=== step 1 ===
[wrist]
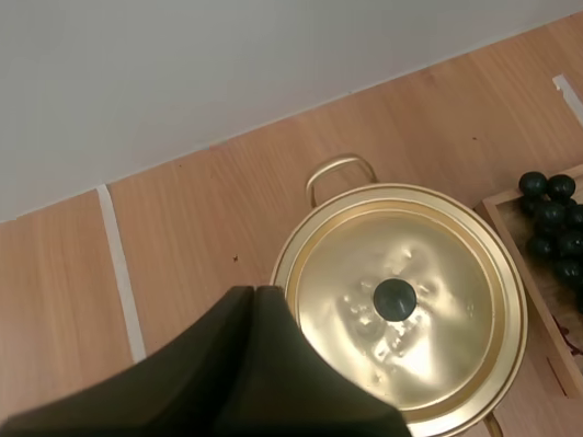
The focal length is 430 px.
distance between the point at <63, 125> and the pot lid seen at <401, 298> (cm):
27.9
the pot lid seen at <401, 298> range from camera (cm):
26.5
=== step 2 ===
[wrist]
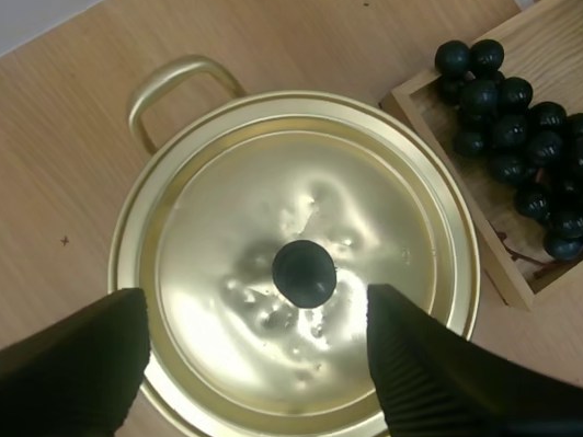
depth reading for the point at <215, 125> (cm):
19.6
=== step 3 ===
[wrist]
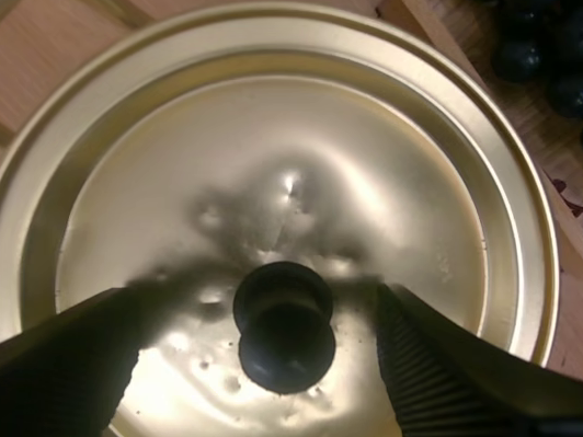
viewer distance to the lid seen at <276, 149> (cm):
12.2
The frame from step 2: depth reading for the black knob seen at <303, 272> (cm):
17.5
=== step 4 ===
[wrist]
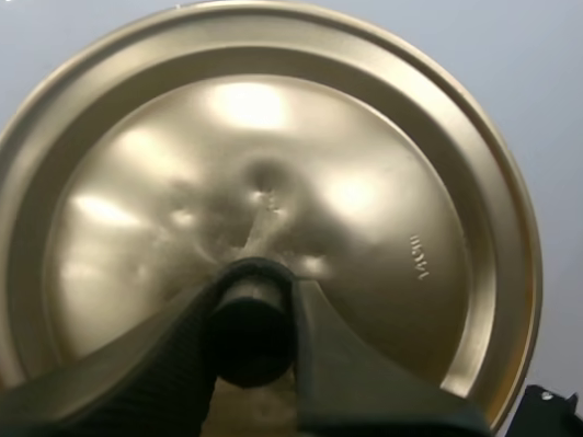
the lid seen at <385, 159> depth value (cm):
16.8
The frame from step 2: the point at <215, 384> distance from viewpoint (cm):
20.1
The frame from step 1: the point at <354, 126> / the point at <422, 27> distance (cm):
10.6
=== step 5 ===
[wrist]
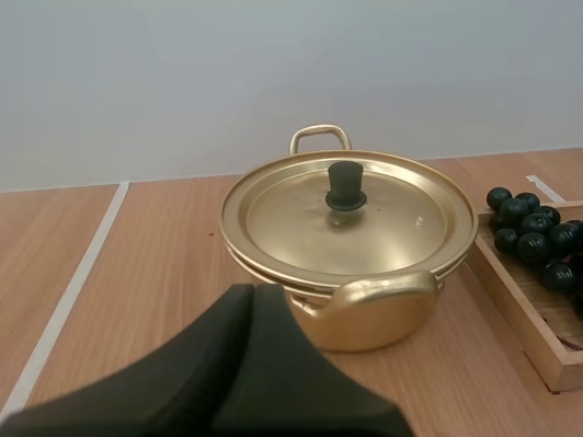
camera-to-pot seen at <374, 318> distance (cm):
24.3
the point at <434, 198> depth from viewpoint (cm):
30.2
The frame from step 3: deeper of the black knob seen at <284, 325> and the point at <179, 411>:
point at <179, 411>
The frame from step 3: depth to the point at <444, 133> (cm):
12.5
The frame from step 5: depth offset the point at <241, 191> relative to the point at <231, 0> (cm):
-8.1
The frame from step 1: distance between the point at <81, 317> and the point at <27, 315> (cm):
5.4
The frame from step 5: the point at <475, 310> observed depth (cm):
30.4
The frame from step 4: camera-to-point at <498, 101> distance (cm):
41.6
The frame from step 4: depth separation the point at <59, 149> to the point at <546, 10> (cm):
24.8
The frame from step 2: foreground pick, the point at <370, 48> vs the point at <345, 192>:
point at <345, 192>
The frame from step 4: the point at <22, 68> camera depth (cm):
38.1
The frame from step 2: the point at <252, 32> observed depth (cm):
27.5
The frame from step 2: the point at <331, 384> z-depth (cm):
20.2
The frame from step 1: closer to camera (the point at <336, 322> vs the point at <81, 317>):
point at <336, 322>
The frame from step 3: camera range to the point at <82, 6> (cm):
17.6
